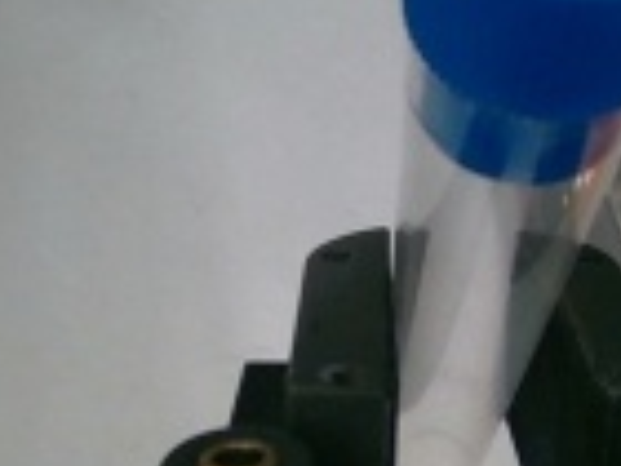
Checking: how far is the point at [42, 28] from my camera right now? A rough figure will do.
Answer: The point at [42, 28] appears at a camera distance of 286 mm.
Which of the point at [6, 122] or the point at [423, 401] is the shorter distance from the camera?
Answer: In the comparison between the point at [6, 122] and the point at [423, 401], the closer to the camera is the point at [423, 401].
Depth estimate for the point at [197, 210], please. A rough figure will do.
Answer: The camera is separated from the point at [197, 210] by 256 mm.
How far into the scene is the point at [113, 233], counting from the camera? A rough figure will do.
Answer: Measured from the camera, the point at [113, 233] is 256 mm away.
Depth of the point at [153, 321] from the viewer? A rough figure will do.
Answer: The depth at the point at [153, 321] is 244 mm.
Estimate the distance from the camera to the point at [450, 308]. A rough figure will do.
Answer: The distance between the lens and the point at [450, 308] is 67 mm.
